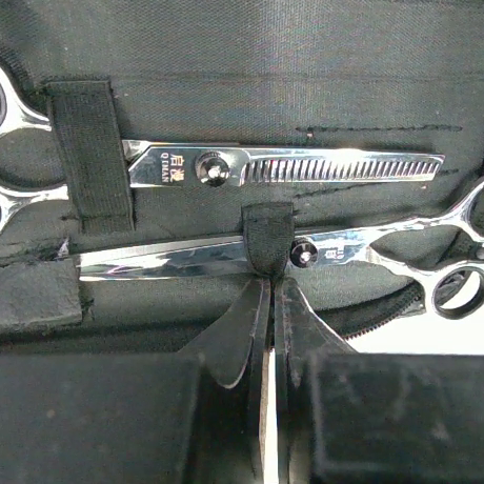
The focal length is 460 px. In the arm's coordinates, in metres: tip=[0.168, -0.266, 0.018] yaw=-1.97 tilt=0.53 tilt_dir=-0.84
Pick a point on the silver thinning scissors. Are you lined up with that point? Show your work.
Silver thinning scissors: pixel (167, 163)
Spot straight below the gripper: (268, 288)
Gap right in the picture ~ -0.029 m
Gap up in the picture ~ 0.044 m
Picture right, in the arm's axes = (cos(yaw), sin(yaw)) = (cos(-1.97), sin(-1.97)) = (-0.389, -0.921)
Picture up, in the arm's axes = (-sin(yaw), cos(yaw)) = (0.921, -0.389)
Move = gap right * picture right + gap up * picture up = -0.029 * (-0.389, -0.921) + 0.044 * (0.921, -0.389) = (0.052, 0.010) m
Goal = tip + move = (0.168, -0.266) + (0.052, 0.010) = (0.220, -0.256) m
Length of the move = sqrt(0.052**2 + 0.010**2) = 0.053 m
Lined up (within 0.02 m)? 0.053 >= 0.02, so no
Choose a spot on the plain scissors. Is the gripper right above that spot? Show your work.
Plain scissors: pixel (204, 257)
Spot straight below the gripper: (268, 288)
Gap right in the picture ~ -0.019 m
Gap up in the picture ~ 0.015 m
Picture right, in the arm's axes = (cos(yaw), sin(yaw)) = (cos(-1.97), sin(-1.97)) = (-0.389, -0.921)
Picture up, in the arm's axes = (-sin(yaw), cos(yaw)) = (0.921, -0.389)
Move = gap right * picture right + gap up * picture up = -0.019 * (-0.389, -0.921) + 0.015 * (0.921, -0.389) = (0.021, 0.012) m
Goal = tip + move = (0.168, -0.266) + (0.021, 0.012) = (0.189, -0.254) m
Length of the move = sqrt(0.021**2 + 0.012**2) = 0.024 m
Lined up (within 0.02 m)? 0.024 >= 0.02, so no
